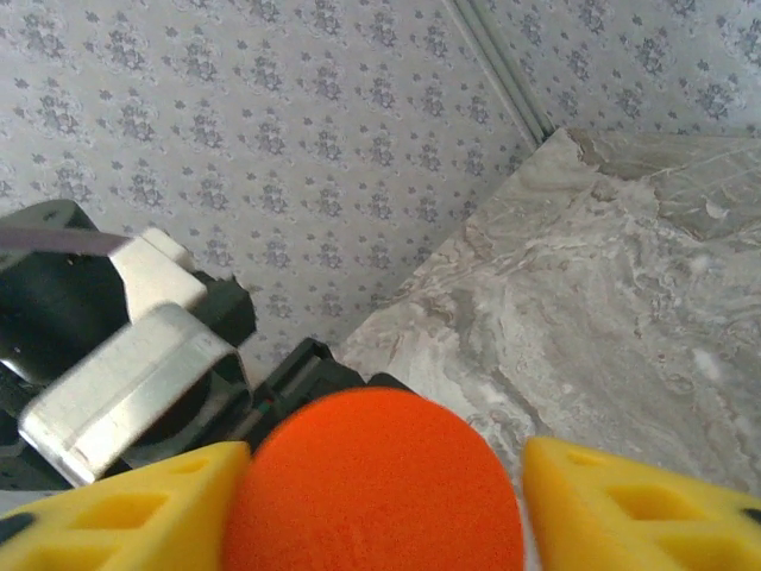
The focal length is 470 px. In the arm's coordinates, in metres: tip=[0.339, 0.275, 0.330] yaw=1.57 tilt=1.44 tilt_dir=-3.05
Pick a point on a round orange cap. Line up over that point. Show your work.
Round orange cap: pixel (375, 488)
Spot straight below the gripper: (387, 461)
Gap right in the image ≈ 0.006 m, ignoring height (the point only appears left of the landing spot because of the viewpoint)
Gap up in the image ≈ -0.014 m
Image right, in the arm's axes = (cos(yaw), sin(yaw)) = (cos(1.57), sin(1.57)) = (0.001, 1.000)
Image up, in the arm's axes = (-sin(yaw), cos(yaw)) = (-1.000, 0.001)
Move = gap right · image right + gap up · image up = 0.006 · (0.001, 1.000) + (-0.014) · (-1.000, 0.001) = (0.014, 0.006) m
Goal = tip + move = (0.339, 0.275) + (0.014, 0.006) = (0.353, 0.281) m
Distance to move = √(0.014² + 0.006²) = 0.015 m
Lined up before the move (within 0.02 m)? 0.015 < 0.02, so yes
